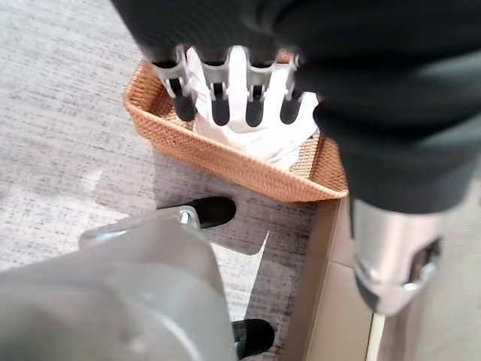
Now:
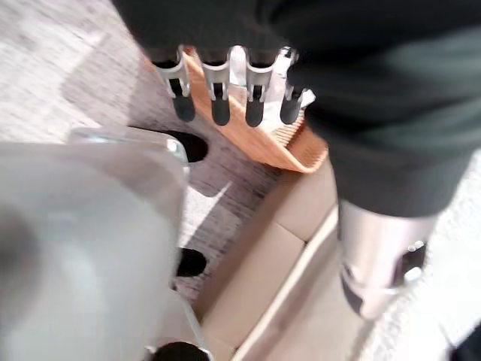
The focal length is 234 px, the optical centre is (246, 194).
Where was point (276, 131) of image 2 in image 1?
[294, 166]
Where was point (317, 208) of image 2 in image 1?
hidden
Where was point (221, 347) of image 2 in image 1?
out of view
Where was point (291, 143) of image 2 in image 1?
[314, 172]
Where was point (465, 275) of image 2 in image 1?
out of view
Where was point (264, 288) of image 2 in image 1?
[350, 347]
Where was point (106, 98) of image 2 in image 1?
[133, 191]
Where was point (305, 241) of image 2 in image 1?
hidden
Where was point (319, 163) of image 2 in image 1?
hidden
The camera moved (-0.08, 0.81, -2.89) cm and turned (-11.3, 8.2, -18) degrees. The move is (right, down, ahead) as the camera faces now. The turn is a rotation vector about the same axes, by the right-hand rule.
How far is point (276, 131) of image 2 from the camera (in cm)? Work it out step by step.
Match in image 1: (294, 166)
Lens distortion: small
Corrected for the turn = (294, 166) rotated by (11.3, -8.2, 18) degrees = (275, 131)
Parallax in x = 275 - 276 = -1 px, too small to triangulate
Depth by eye ~ 55.9 cm
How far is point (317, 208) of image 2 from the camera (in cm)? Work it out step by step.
Match in image 1: hidden, so can't triangulate
Depth by eye ~ 45.4 cm
